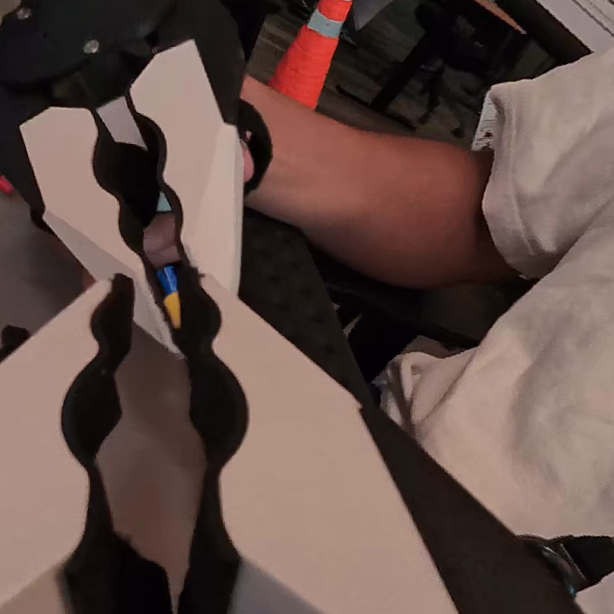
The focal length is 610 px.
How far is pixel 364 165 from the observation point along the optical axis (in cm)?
42.2

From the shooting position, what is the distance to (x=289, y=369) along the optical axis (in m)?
0.107

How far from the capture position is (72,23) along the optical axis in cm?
21.0

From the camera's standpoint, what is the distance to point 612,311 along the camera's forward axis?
321 millimetres
